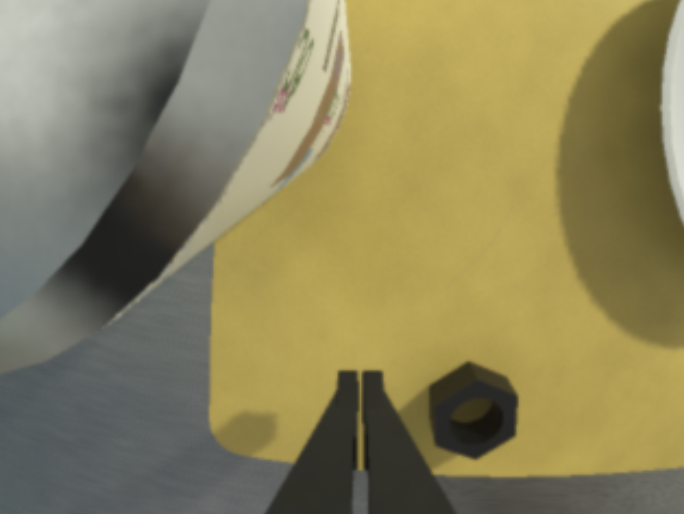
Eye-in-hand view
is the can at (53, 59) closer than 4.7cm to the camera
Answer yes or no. yes
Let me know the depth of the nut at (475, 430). Close to 15.7cm.
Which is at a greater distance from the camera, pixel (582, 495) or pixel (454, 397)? Pixel (582, 495) is more distant.
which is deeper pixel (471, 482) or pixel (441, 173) Pixel (471, 482) is the farther one.
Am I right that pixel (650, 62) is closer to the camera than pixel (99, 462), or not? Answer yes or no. yes
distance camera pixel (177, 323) The depth is 15.8cm.
